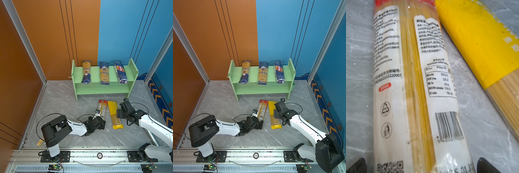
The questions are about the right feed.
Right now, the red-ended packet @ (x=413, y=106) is 4.7 centimeters from the gripper tips.
